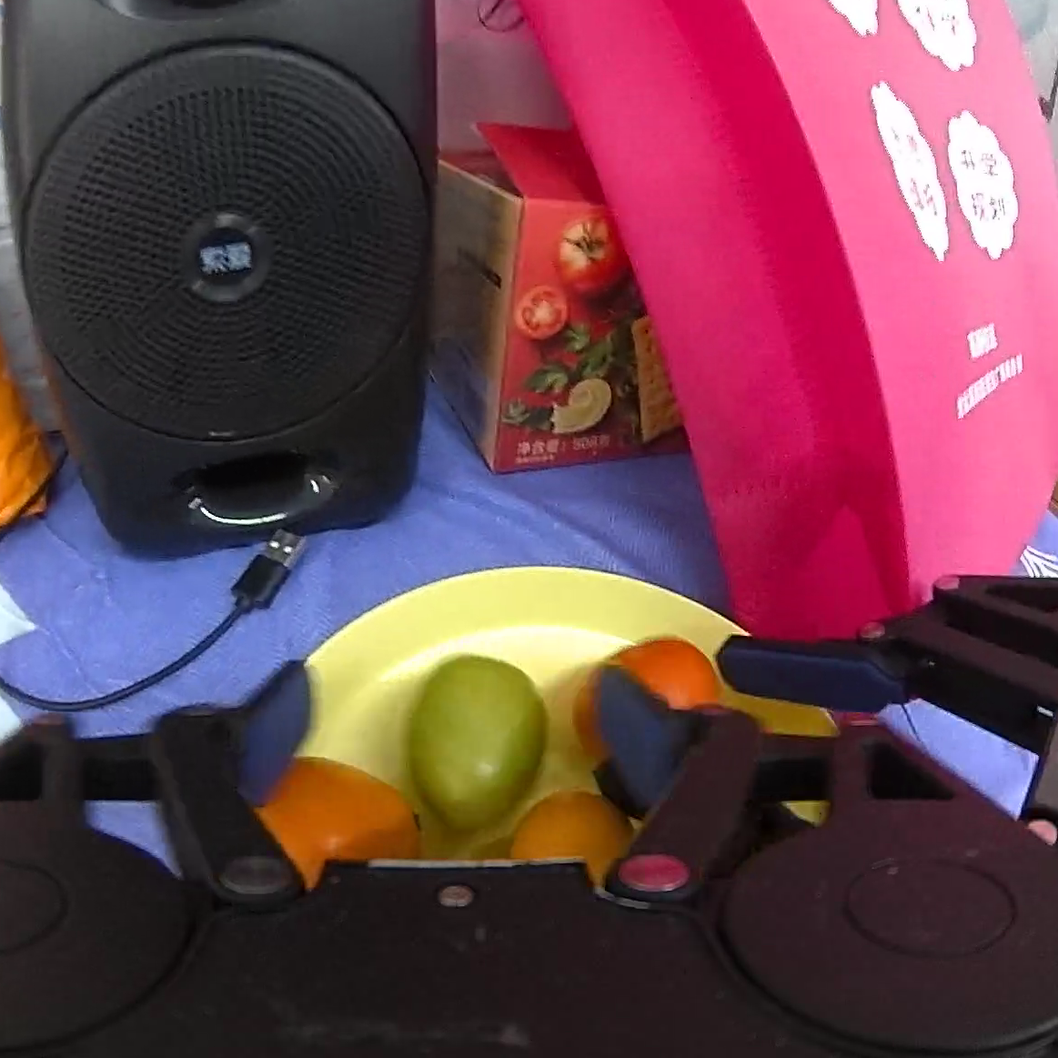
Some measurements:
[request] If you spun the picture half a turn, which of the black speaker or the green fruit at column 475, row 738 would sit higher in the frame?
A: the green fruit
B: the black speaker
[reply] A
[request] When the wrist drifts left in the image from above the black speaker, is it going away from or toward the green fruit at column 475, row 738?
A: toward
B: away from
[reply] B
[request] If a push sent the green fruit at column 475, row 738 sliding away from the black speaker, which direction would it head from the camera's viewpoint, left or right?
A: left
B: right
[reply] B
